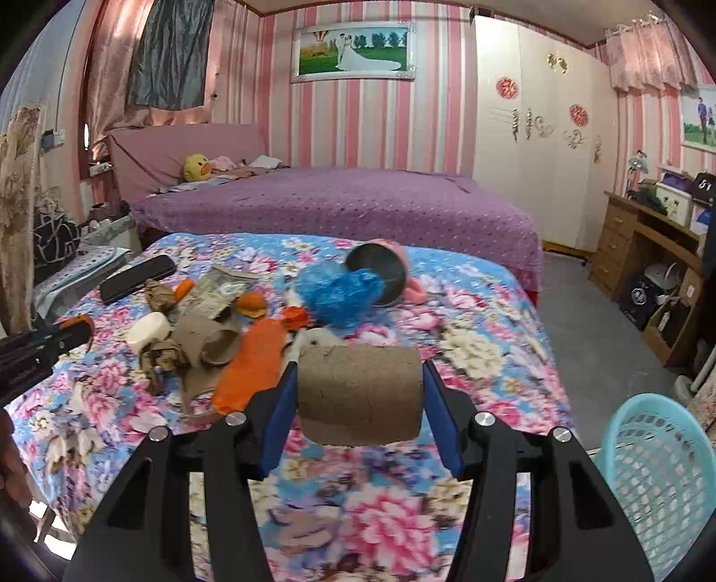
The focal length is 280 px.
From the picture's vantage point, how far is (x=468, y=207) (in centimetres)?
96.3

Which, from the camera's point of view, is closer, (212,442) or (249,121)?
(212,442)

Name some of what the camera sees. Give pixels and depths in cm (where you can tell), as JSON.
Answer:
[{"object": "brown cardboard tube", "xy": [360, 394], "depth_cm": 11.0}, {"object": "turquoise plastic mesh basket", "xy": [662, 475]}]

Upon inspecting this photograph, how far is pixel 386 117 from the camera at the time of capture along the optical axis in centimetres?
243.4

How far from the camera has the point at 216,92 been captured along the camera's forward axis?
1.814 metres

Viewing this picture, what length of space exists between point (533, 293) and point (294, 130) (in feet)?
9.413

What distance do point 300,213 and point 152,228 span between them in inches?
36.14

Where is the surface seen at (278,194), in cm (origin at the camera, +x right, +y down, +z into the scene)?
(-34.6, -42.5, 109.8)

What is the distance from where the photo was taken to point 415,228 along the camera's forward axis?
0.969 meters

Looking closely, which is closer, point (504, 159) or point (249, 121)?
point (504, 159)

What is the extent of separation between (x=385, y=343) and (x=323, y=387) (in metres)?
0.169

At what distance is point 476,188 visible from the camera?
1478 millimetres

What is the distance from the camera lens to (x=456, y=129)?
7.735 feet

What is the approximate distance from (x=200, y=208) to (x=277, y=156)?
209.3 centimetres

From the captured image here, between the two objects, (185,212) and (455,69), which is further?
(455,69)

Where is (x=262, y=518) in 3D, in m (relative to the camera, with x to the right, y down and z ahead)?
(-0.059, 0.138, 0.119)

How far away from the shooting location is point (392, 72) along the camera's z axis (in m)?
2.152

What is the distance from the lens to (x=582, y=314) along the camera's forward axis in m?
1.227
